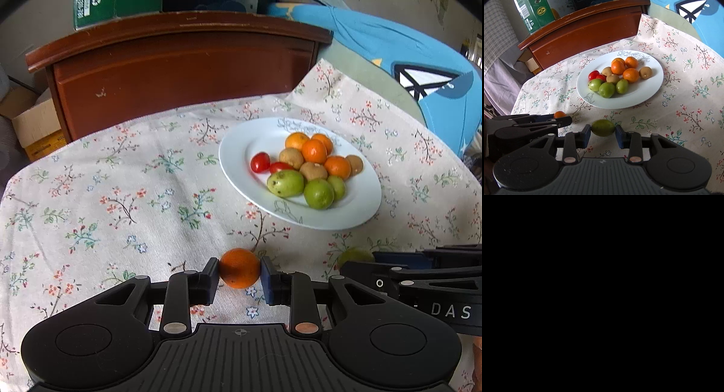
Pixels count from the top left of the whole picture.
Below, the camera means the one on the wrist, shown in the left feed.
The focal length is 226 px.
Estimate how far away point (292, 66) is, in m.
0.351
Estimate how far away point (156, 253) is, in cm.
17.7
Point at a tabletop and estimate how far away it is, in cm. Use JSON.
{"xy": [90, 211], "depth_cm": 19.7}
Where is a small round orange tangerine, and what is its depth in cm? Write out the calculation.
Position in the image: (239, 267)
Edges: (239, 248), (239, 289)
Span in the image = 289 − 248 = 41 px
Actual span ≈ 2.8 cm
Depth = focal length × actual span ÷ span in the image = 226 × 2.8 ÷ 41 = 15.4 cm
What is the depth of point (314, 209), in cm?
21.2
